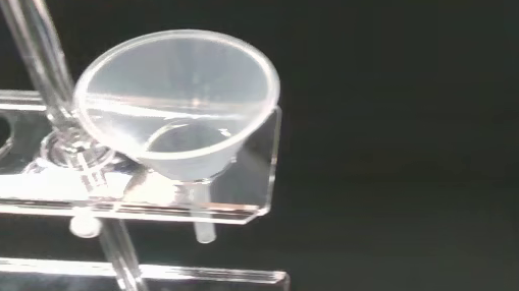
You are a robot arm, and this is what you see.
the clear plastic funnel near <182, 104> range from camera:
32.3 centimetres
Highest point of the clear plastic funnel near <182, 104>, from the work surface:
22.4 centimetres
